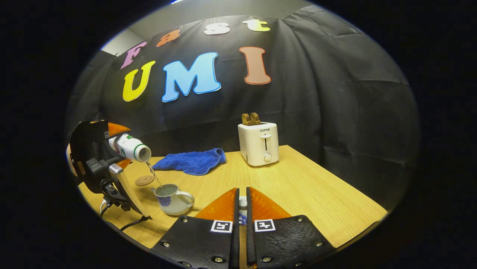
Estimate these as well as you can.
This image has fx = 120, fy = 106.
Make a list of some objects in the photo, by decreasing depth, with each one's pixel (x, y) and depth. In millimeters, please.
orange letter: [256, 74]; 600 mm
blue letter: [202, 68]; 558 mm
blue cloth: [193, 163]; 476 mm
white toaster: [259, 144]; 406 mm
round wooden coaster: [145, 180]; 327 mm
white mug: [173, 201]; 176 mm

